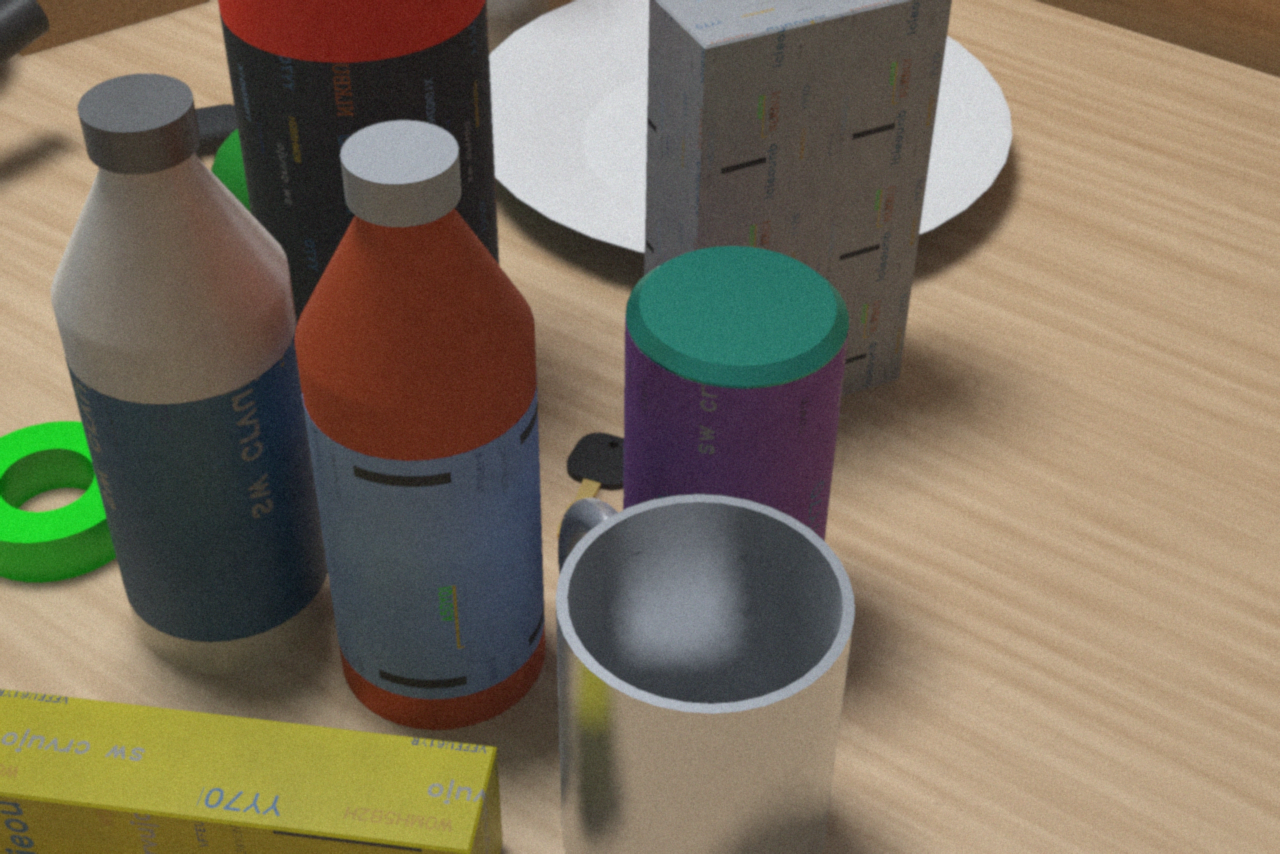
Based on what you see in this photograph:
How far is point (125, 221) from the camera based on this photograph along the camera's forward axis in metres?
0.479

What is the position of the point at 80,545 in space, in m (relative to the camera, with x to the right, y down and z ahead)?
(-0.187, 0.040, 0.598)

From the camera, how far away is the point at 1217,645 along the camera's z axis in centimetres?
58.9

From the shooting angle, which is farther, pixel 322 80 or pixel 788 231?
pixel 788 231

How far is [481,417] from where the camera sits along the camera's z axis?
1.578 feet

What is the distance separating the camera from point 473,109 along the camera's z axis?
601 millimetres

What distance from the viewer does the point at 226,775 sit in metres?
0.487

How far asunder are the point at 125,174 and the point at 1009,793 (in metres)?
0.314

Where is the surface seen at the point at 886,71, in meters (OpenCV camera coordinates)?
(0.081, -0.117, 0.589)

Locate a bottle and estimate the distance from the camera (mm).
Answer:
[424, 443], 479 mm

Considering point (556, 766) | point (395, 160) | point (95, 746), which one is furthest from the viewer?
point (556, 766)

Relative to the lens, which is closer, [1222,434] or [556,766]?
[556,766]

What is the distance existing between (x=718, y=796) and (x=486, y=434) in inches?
4.53

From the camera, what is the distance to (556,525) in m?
0.627

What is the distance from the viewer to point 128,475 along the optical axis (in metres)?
0.521

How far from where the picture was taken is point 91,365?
1.630 feet

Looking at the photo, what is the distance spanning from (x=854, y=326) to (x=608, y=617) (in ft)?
0.649

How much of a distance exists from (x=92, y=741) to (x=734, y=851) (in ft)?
0.591
